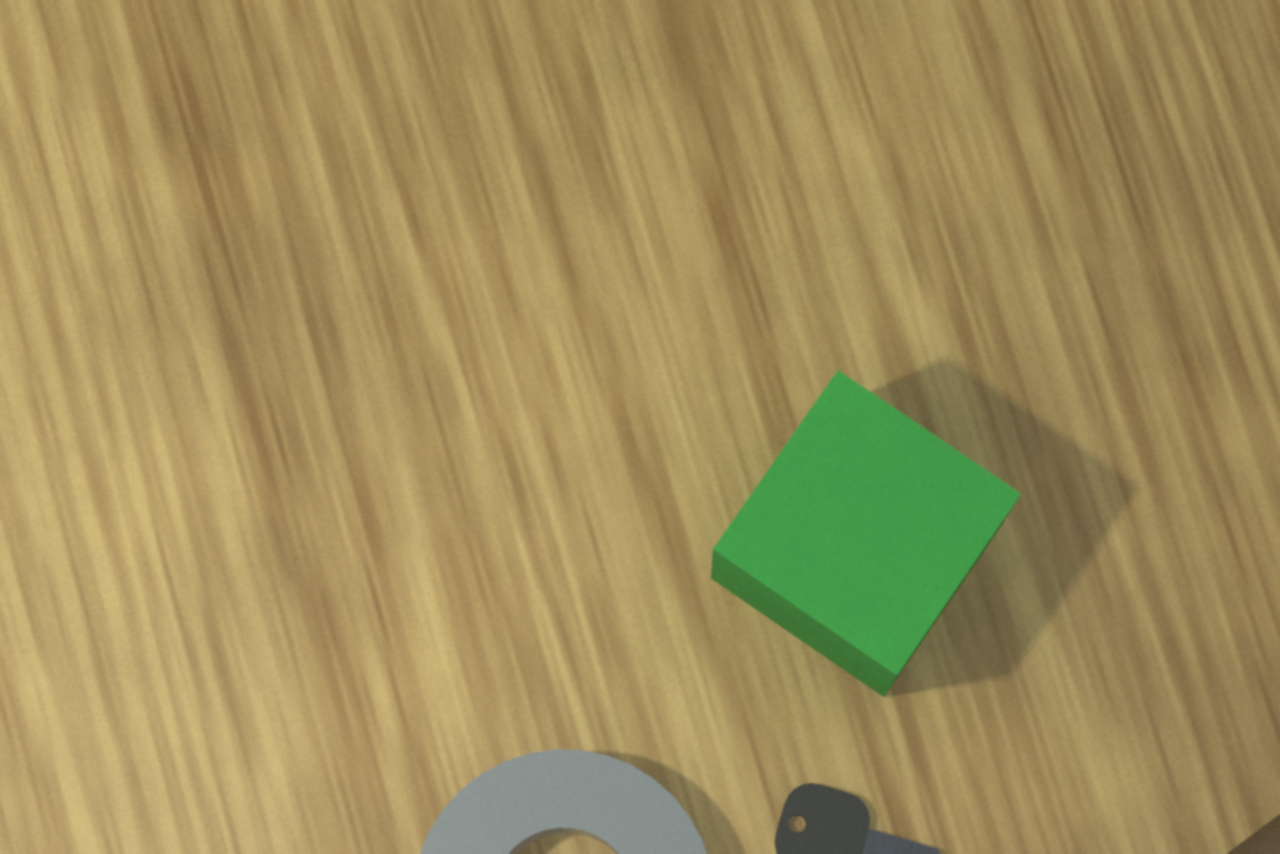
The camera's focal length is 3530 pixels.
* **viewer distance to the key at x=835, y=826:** 79.3 cm
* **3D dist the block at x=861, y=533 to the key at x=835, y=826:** 7.5 cm
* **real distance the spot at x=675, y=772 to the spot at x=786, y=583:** 6.5 cm
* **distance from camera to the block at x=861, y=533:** 76.0 cm
